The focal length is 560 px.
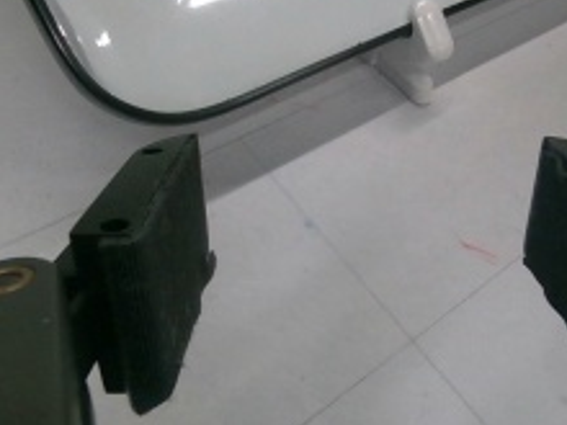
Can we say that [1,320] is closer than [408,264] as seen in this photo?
Yes

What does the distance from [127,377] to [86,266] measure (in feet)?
0.060

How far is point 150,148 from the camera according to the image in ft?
0.352

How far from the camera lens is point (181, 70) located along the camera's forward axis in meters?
0.163

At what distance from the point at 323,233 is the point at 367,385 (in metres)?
0.051

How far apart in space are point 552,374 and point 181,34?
5.79 inches

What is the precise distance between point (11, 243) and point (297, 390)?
95 mm

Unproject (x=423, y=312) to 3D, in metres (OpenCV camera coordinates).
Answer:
(0.043, 0.031, 0.168)

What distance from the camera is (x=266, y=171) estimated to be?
195 mm

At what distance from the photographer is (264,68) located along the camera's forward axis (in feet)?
0.569

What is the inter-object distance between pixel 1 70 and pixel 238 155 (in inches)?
3.60

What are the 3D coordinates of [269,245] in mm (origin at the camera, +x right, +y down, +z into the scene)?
(-4, 11, 178)

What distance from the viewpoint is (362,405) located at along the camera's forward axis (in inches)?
5.93

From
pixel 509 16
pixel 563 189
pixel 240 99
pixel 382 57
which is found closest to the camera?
pixel 563 189

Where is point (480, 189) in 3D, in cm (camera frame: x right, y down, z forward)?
(7.2, -0.8, 19.8)

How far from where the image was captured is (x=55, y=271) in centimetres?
8.0

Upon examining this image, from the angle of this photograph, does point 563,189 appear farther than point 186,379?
No

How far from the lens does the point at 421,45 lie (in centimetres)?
19.7

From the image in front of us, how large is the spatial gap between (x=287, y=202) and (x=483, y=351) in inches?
3.08

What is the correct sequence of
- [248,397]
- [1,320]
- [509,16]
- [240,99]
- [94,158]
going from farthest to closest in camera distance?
[509,16], [94,158], [240,99], [248,397], [1,320]

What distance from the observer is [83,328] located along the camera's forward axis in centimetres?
8.1

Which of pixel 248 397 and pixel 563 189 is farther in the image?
pixel 248 397

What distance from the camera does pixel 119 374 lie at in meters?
0.086
